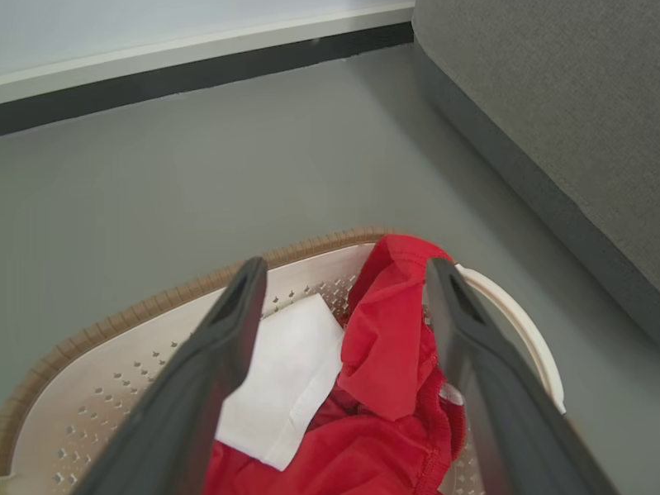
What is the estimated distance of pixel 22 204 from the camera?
0.42 metres

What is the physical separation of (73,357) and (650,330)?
50.5cm

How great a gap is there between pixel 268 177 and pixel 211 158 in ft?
0.24

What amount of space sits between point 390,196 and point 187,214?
243 mm

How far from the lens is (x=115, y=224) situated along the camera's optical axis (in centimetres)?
42.6

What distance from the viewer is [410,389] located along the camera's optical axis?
0.941 feet

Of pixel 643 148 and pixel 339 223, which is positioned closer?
pixel 643 148

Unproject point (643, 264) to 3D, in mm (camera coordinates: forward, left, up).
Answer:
(349, -291, -15)

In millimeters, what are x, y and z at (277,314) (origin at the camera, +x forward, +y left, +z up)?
(309, 39, -52)

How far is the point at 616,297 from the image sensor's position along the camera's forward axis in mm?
410

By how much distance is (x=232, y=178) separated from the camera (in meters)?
0.48

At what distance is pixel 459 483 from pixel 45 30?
57.8 centimetres

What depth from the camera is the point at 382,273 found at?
276 mm

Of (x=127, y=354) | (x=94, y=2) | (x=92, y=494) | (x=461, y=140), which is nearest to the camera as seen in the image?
(x=92, y=494)

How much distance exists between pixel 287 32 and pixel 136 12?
0.600 ft

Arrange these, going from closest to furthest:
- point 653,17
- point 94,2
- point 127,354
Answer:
point 127,354
point 653,17
point 94,2

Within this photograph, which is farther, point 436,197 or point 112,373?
point 436,197

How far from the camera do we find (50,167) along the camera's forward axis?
0.45 m

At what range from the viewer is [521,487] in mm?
58

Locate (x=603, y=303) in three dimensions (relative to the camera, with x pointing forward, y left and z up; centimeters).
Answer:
(45.5, -32.9, -6.7)

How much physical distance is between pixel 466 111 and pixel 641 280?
0.859ft

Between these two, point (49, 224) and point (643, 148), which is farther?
point (49, 224)

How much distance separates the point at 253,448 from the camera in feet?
0.91
